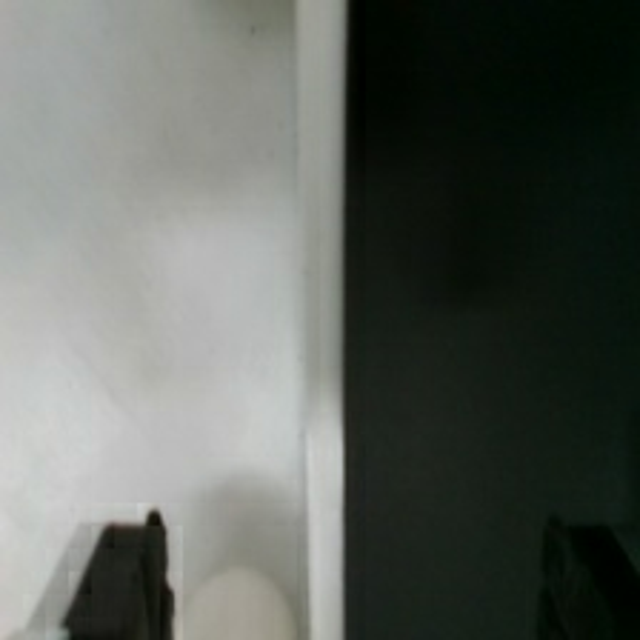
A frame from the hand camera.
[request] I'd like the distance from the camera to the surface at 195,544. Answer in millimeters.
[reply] 117 millimeters
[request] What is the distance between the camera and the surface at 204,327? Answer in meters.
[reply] 0.104 meters
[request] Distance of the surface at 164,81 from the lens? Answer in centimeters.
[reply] 9.1 centimeters
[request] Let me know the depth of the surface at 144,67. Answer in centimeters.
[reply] 9.0 centimeters
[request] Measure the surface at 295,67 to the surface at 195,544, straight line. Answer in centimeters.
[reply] 7.2 centimeters
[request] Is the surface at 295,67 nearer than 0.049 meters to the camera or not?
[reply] nope
